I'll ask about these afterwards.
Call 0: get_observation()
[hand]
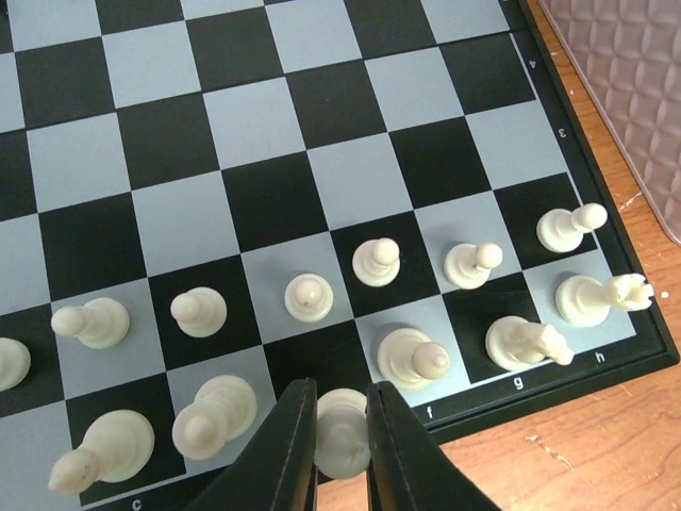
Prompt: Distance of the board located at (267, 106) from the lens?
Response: ~0.155 m.

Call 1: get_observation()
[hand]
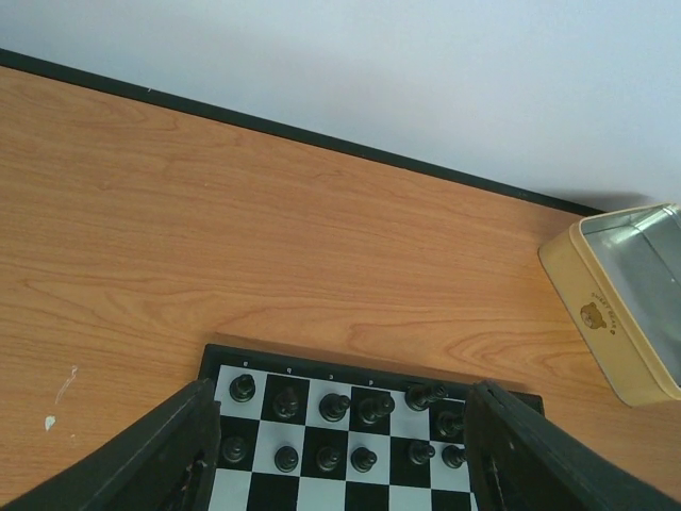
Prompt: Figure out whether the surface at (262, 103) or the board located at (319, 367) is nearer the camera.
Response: The board located at (319, 367).

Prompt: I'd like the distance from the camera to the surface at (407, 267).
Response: ~0.396 m.

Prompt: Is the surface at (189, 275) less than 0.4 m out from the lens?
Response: Yes.

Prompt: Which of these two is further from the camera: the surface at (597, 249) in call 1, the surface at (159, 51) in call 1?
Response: The surface at (597, 249) in call 1.

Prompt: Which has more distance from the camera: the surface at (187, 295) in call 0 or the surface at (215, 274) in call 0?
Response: The surface at (215, 274) in call 0.

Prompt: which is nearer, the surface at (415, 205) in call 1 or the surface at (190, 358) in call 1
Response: The surface at (190, 358) in call 1.

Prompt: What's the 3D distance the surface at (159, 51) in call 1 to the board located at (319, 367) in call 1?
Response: ~0.325 m.

